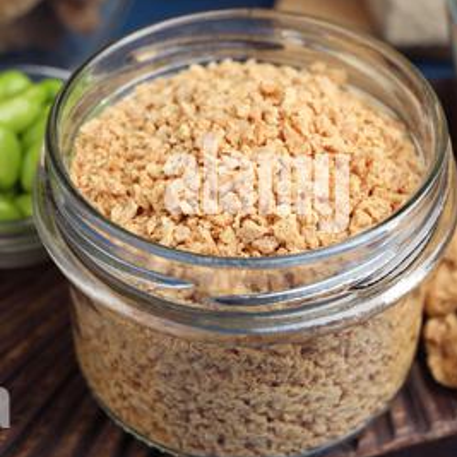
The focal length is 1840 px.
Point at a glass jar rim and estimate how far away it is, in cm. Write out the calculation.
Pixel: (324, 255)
Opposite edges: (50, 194), (451, 173)
Apparent size = √((451 − 50)² + (194 − 173)²) = 402 px
Actual size ≈ 8.0 cm
Distance from the camera = focal length × actual size ÷ apparent size = 1840 × 8.0 ÷ 402 = 36.6 cm
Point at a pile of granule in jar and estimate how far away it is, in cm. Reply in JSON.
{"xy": [226, 365], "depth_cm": 36.8}
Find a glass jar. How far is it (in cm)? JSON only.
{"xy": [262, 308], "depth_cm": 36.2}
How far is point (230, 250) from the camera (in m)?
0.364
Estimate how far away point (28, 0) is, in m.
0.490
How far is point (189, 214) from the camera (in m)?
0.368
